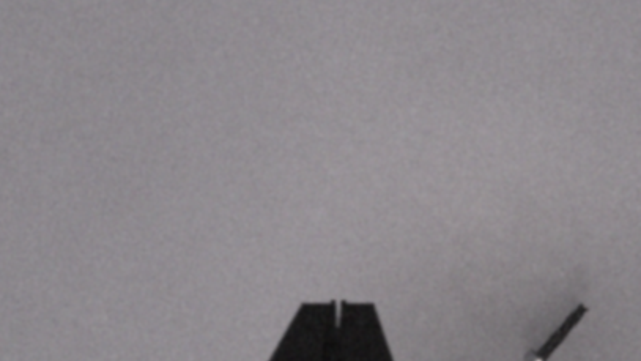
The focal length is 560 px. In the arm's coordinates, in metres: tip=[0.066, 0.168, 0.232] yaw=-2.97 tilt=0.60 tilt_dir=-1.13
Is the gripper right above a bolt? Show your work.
Bolt: at (553, 341)
Where the gripper would land if lowered vertically: (420, 256)
Gap right in the image ≈ 0.060 m
Gap up in the image ≈ -0.036 m
Image right, in the arm's axes = (cos(yaw), sin(yaw)) = (cos(-2.97), sin(-2.97)) = (-0.985, -0.171)
Image up, in the arm's axes = (-sin(yaw), cos(yaw)) = (0.171, -0.985)
Move = gap right * image right + gap up * image up = 0.060 * (-0.985, -0.171) + (-0.036) * (0.171, -0.985) = (-0.065, 0.025) m
New position = tip + move = (0.066, 0.168) + (-0.065, 0.025) = (0.001, 0.193) m
Distance to move = sqrt((-0.065)^2 + 0.025^2) = 0.070 m
Lined up (within 0.02 m)? 0.070 >= 0.02, so no
